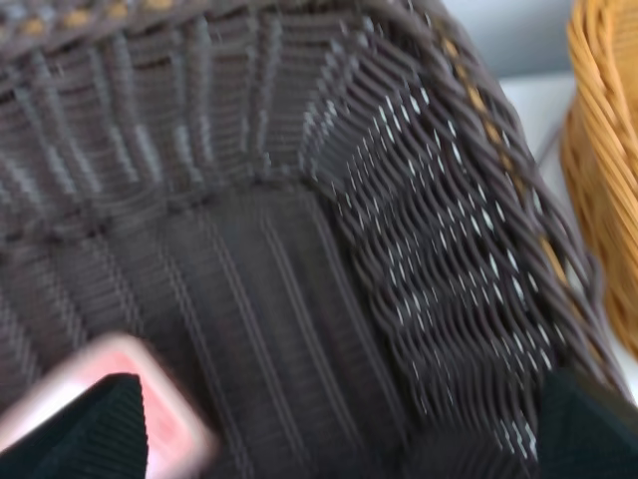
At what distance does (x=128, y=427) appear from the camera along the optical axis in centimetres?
11.2

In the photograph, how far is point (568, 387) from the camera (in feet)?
0.354

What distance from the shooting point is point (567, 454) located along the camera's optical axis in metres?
0.108

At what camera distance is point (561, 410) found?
0.109 meters

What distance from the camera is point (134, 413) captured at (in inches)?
4.52

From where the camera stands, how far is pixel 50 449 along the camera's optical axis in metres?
0.090

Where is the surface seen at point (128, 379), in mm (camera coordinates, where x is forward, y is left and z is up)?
(115, 37, -26)

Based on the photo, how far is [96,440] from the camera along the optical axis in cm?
9.9

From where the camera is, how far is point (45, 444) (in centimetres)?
9.2
